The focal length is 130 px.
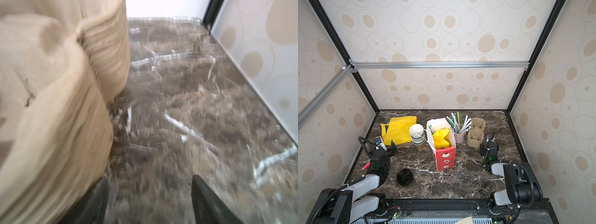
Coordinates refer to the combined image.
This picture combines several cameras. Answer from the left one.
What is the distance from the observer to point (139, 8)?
0.370m

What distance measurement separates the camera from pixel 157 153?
0.161 meters

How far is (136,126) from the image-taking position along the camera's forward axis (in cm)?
17.8

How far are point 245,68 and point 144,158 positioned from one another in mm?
345

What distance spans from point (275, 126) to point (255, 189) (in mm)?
109

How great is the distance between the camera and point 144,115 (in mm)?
188

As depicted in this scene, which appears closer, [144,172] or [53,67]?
[53,67]

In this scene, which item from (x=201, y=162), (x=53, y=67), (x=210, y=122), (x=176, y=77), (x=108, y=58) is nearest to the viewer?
(x=53, y=67)

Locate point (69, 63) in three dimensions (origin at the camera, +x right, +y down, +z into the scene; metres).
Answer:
(-0.042, -0.024, 0.066)

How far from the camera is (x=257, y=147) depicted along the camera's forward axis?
0.577ft

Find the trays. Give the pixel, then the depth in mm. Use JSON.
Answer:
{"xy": [48, 97], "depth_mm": 55}

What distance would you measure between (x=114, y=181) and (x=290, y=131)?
33.8 cm

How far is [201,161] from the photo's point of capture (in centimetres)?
16.0

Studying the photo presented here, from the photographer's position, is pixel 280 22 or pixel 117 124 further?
pixel 280 22

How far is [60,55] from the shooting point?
0.243ft

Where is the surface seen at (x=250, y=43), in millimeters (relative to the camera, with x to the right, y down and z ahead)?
(248, -155, 304)

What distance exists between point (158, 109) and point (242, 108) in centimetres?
14.3

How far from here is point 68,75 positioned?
0.060 m
